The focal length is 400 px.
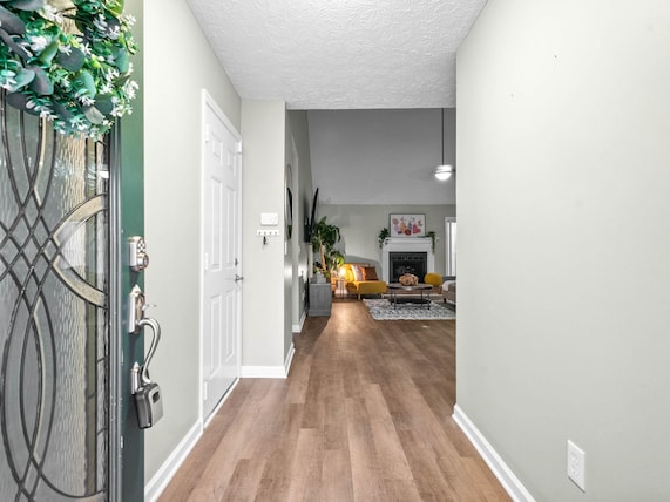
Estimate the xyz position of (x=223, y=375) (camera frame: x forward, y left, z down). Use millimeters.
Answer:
(2936, 820, 917)

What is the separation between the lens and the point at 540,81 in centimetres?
159

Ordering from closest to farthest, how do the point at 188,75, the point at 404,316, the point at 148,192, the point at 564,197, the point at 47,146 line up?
1. the point at 47,146
2. the point at 564,197
3. the point at 148,192
4. the point at 188,75
5. the point at 404,316

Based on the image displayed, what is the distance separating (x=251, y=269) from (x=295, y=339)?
173cm

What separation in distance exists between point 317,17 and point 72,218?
1.81 meters

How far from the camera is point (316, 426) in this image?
2484 mm

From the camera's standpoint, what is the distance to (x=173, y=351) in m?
1.98

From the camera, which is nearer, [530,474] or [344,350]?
[530,474]

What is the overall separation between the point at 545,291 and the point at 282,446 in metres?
1.59

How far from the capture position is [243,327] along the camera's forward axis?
3483mm

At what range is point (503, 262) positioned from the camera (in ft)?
6.32

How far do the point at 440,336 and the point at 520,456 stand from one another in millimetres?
3522

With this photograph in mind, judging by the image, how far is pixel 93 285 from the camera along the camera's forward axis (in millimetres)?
1183

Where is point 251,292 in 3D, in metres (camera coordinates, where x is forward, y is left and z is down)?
(3.50, 0.73, 0.36)

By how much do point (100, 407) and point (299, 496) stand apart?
3.27ft

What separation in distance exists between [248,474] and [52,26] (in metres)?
1.94

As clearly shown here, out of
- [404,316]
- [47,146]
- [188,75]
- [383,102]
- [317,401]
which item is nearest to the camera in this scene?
[47,146]

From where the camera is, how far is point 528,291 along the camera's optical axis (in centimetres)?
168

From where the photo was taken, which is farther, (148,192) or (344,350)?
(344,350)

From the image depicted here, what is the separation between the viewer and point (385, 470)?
1986mm

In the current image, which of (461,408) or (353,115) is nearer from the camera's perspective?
(461,408)

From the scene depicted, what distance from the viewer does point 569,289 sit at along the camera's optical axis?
1388 millimetres

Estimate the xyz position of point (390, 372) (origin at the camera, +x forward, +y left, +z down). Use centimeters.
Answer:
(363, -49, 109)
